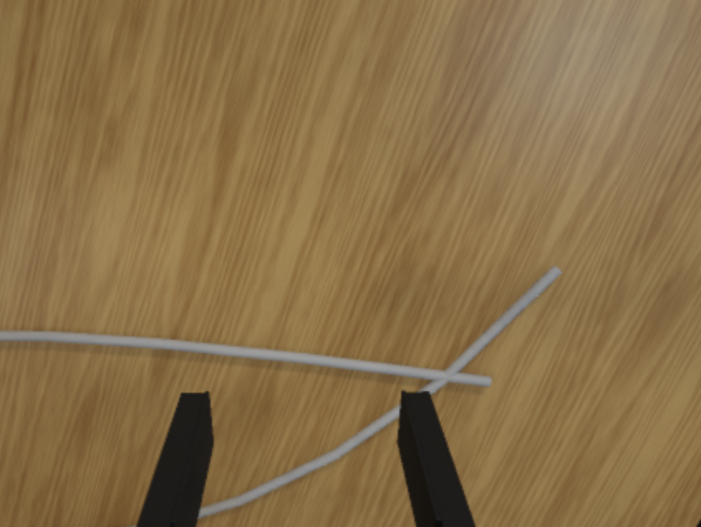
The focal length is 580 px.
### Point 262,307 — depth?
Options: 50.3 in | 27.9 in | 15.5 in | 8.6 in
8.6 in

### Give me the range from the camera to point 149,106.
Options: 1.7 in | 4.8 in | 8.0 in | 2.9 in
8.0 in

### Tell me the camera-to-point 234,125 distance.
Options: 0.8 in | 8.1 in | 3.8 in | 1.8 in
8.1 in

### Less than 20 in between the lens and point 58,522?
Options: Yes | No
Yes

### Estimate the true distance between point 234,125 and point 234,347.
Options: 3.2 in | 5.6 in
3.2 in

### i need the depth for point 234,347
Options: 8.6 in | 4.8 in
8.6 in

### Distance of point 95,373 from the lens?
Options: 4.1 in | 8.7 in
8.7 in

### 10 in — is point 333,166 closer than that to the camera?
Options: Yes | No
Yes

